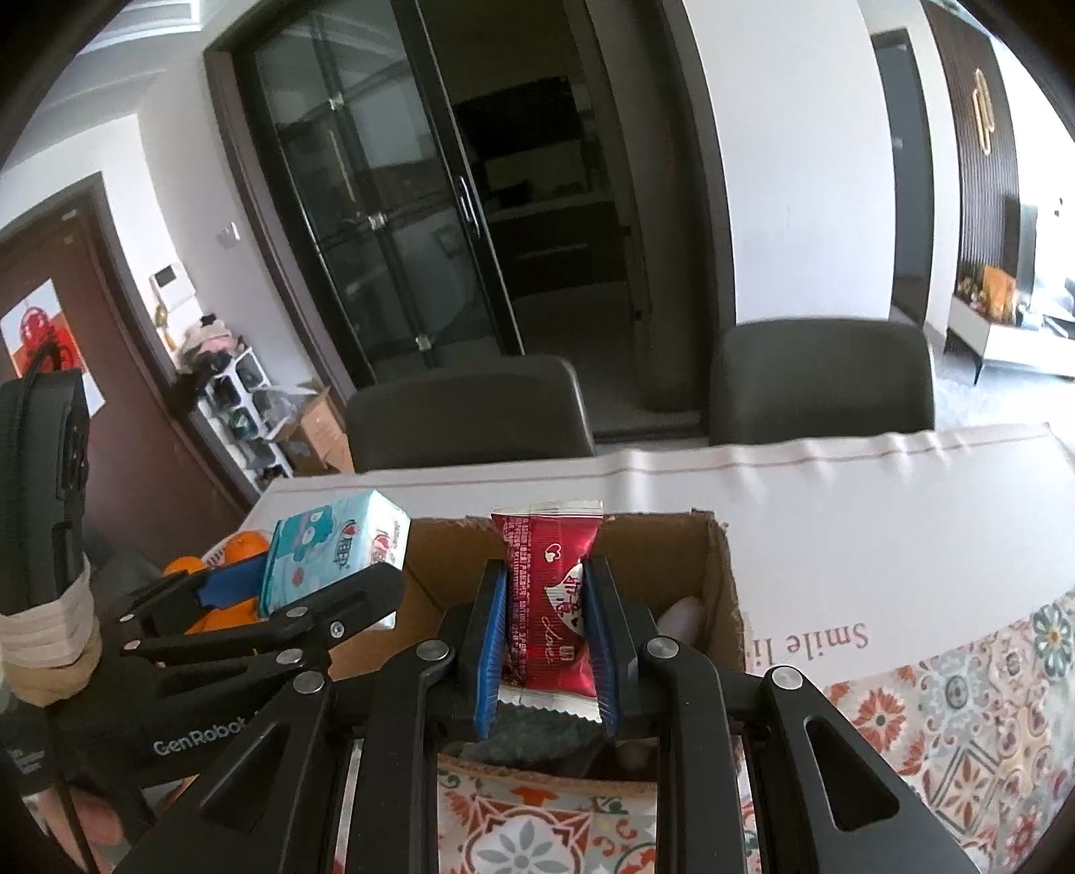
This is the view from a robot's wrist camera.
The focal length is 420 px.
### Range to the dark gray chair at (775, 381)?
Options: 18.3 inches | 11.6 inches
18.3 inches

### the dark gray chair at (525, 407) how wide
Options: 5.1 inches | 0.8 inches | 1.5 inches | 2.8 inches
5.1 inches

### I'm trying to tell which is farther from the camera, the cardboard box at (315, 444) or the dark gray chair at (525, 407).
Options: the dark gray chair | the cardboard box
the cardboard box

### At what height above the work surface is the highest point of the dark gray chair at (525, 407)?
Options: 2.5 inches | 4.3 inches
4.3 inches

